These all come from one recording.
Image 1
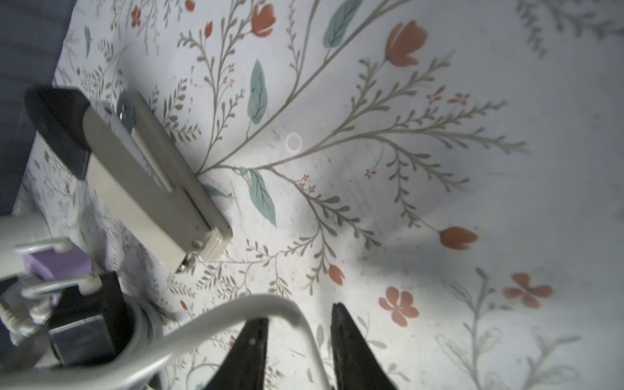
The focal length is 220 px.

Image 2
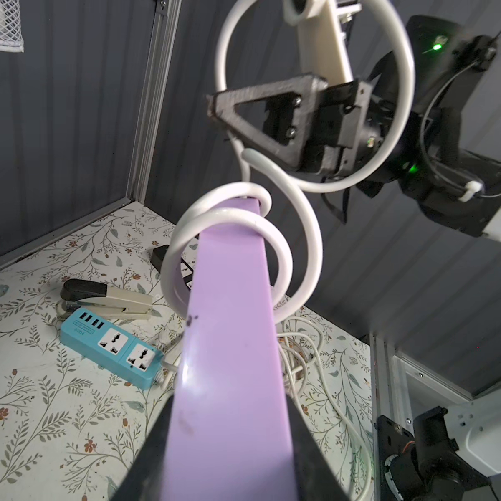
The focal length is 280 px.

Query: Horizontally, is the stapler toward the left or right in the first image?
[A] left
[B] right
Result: [A]
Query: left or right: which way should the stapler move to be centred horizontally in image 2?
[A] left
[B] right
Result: [B]
